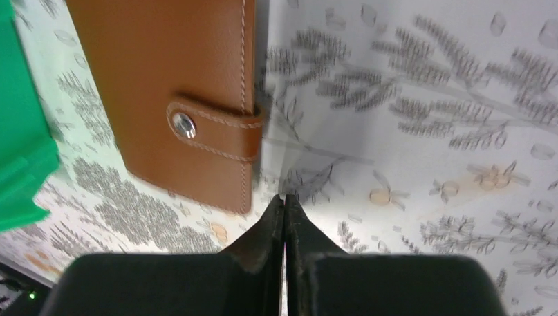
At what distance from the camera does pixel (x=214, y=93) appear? 11 centimeters from the camera.
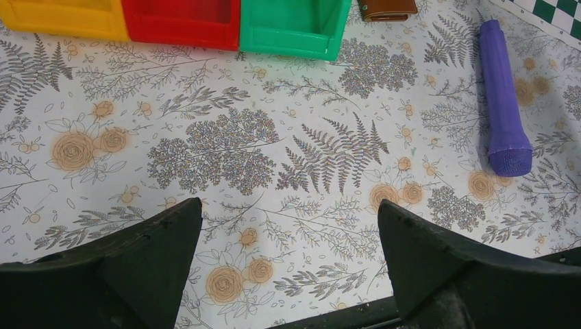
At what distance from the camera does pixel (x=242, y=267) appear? 33 centimeters from the camera.
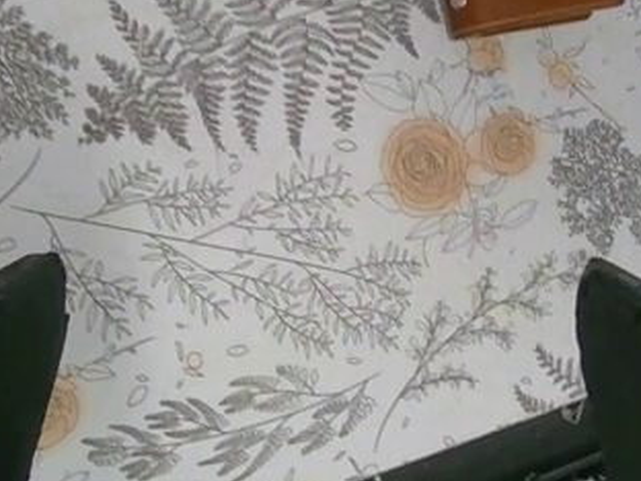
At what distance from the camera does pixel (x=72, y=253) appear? 31 centimeters from the camera.
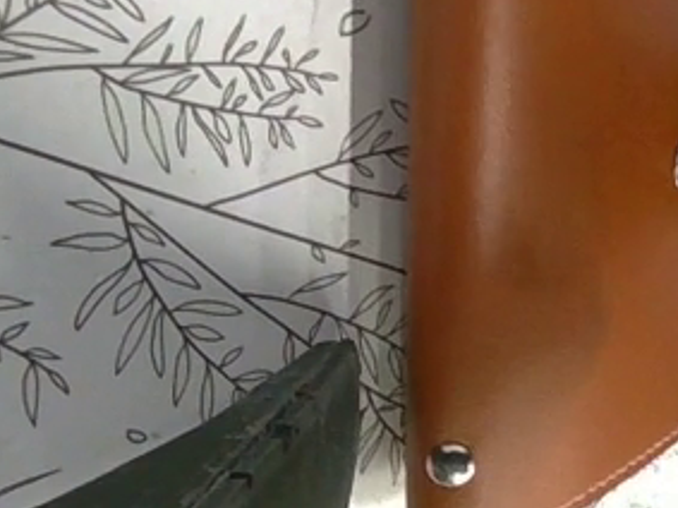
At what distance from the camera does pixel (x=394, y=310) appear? 16 centimeters from the camera.
